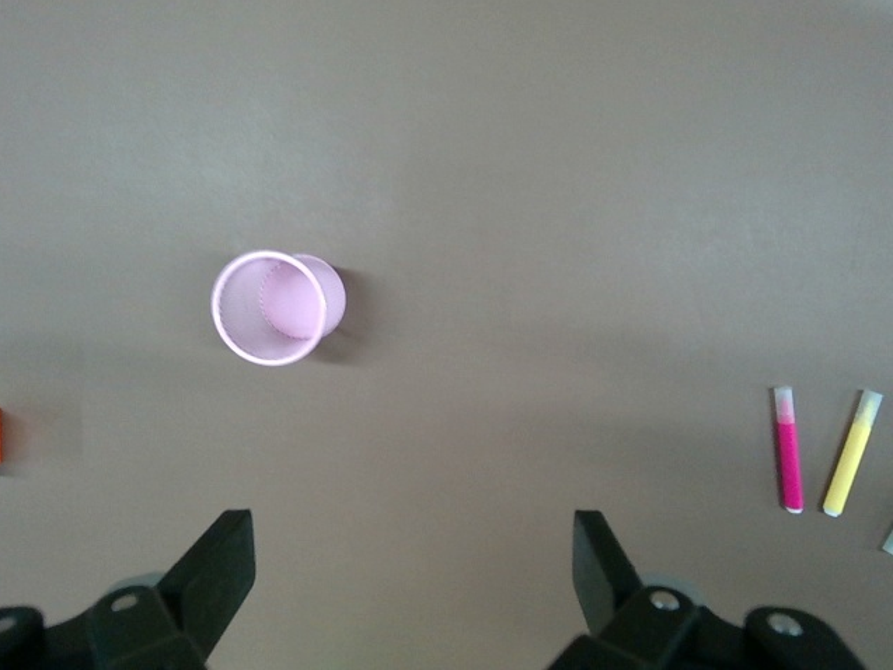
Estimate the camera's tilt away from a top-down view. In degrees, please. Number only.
9

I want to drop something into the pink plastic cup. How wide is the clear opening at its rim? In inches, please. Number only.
3

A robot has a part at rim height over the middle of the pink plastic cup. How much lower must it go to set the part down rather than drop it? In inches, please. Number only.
4

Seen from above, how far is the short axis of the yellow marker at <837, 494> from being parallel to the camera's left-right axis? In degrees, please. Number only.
12

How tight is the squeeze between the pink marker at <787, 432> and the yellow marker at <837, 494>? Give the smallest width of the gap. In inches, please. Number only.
1

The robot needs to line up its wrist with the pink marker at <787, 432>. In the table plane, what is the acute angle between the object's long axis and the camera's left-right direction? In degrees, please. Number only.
80

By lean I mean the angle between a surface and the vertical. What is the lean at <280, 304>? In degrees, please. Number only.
87

